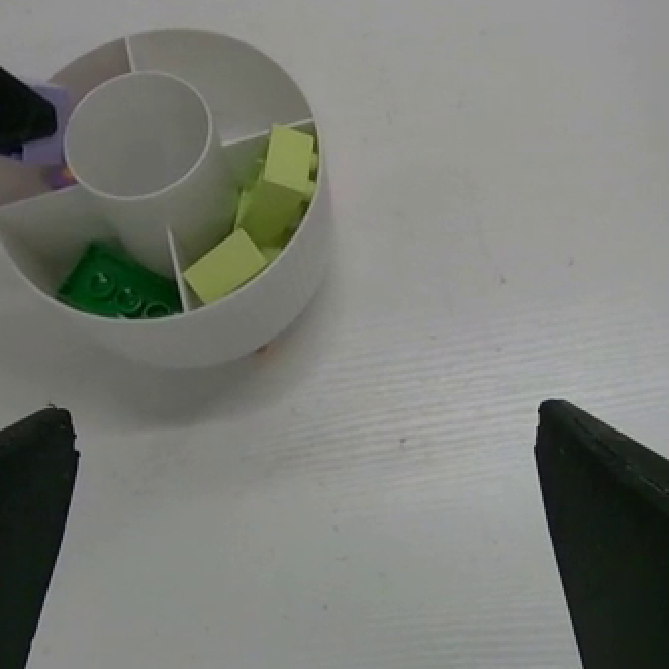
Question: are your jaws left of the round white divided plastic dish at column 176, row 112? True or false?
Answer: False.

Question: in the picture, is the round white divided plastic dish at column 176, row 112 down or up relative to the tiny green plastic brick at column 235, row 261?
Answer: Up.

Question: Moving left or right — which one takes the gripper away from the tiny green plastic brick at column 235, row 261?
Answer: Right.

